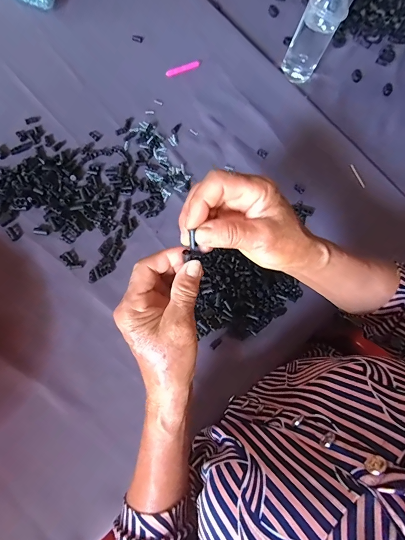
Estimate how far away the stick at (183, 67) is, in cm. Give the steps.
Opposite edges: (165, 75), (200, 63)
True size ≈ 6.2 cm
Size in the image = sqrt((200 - 165)^2 + (75 - 63)^2) = 37 px
Focal length ≈ 320 px
Distance from the camera = focal length * true size / size in the image = 320 * 6.2 / 37 = 53.6 cm
